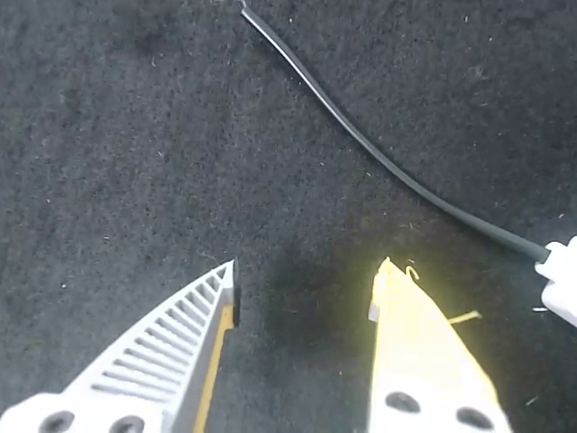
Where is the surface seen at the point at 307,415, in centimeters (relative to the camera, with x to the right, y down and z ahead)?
(1.0, 6.8, 13.6)

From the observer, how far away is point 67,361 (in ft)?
0.46

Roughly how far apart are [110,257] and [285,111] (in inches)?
3.08

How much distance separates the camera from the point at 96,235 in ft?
0.47

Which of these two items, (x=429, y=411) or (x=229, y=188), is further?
(x=229, y=188)

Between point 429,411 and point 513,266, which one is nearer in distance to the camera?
point 429,411

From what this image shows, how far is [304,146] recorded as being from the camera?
0.460 feet

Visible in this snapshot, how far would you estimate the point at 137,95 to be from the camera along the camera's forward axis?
143 mm

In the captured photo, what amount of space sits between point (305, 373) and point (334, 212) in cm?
5.4

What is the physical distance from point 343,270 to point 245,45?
84mm

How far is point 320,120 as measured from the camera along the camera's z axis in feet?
0.46

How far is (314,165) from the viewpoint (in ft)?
0.46

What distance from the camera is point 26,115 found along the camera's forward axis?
146 millimetres

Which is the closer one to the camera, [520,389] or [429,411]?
[429,411]

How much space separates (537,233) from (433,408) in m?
0.09

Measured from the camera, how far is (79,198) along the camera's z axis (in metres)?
0.14

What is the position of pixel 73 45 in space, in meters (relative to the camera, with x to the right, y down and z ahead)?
(-0.072, -0.058, 0.146)
